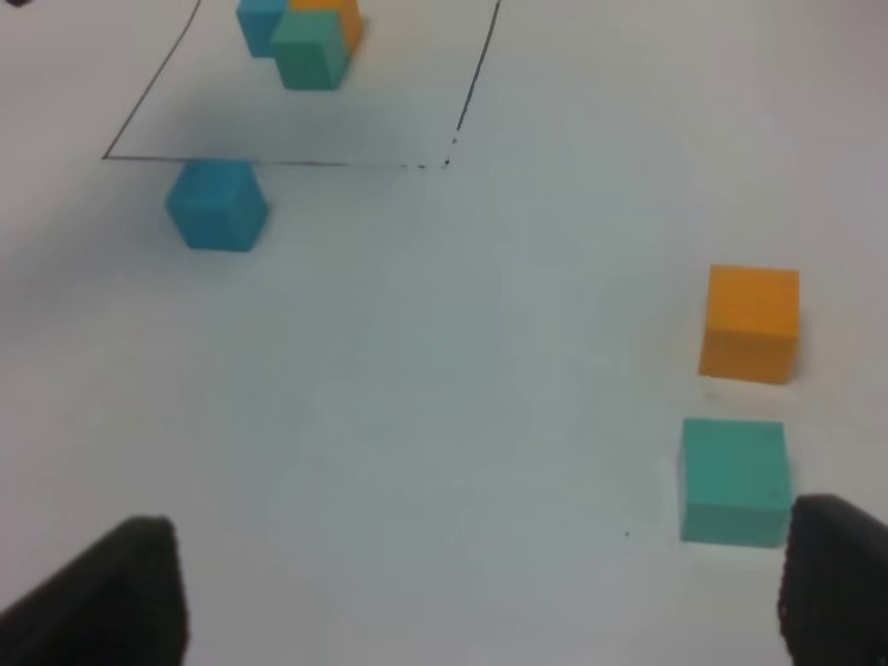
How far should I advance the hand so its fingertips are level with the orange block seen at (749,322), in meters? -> ~0.257 m.
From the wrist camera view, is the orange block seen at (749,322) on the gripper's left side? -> Nope.
